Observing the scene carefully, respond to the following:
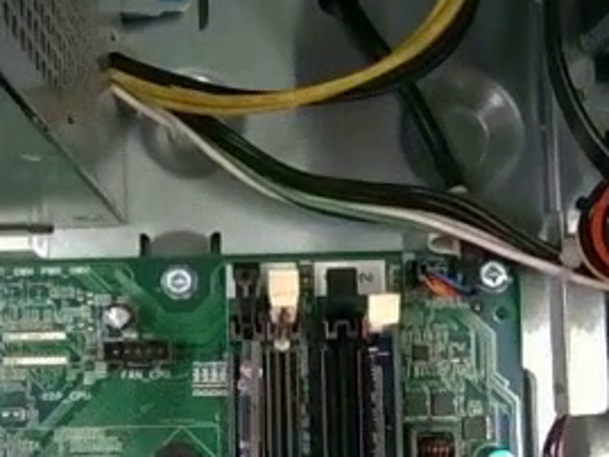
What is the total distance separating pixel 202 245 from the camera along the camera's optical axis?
0.724 ft

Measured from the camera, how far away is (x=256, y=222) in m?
0.222

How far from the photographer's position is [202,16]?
230mm

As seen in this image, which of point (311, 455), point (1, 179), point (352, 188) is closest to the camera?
point (1, 179)

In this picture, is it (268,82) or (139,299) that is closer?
(139,299)

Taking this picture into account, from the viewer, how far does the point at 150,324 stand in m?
0.207

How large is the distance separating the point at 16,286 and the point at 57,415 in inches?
1.26

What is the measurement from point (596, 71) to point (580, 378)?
0.243 ft

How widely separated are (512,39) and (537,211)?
4.3 cm

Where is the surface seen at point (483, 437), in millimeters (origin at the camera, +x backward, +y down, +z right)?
(-208, 48, 41)

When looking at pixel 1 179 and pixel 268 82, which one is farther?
pixel 268 82

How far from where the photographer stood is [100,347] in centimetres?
20.5

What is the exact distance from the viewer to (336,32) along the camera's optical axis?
23.1cm

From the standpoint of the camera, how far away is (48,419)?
0.202 m

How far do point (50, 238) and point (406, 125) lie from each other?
9.2cm

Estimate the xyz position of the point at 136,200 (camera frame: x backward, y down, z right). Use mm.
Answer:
(-222, -7, -42)

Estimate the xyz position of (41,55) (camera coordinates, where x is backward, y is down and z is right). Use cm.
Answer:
(-12.9, -2.5, -3.8)

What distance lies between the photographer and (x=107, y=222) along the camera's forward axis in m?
0.209

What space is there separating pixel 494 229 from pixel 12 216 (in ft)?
0.356

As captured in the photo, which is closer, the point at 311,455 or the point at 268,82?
the point at 311,455

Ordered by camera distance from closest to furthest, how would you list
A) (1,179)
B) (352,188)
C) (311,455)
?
1. (1,179)
2. (311,455)
3. (352,188)

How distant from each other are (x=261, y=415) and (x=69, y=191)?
0.212ft

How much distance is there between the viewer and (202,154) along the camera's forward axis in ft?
0.732
